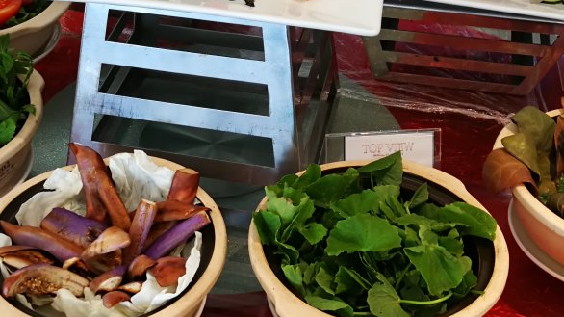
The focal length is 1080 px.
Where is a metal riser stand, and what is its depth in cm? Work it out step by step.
Position in the image: (205, 92)
Opposite edges: (76, 74), (331, 110)
Span in the image = √((331 − 76)² + (110 − 74)²) = 258 px
Actual span ≈ 25.8 cm
Depth = focal length × actual span / span in the image = 1080 × 25.8 / 258 = 108.0 cm
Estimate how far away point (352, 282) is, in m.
0.856
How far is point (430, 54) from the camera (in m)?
1.212
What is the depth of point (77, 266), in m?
0.881
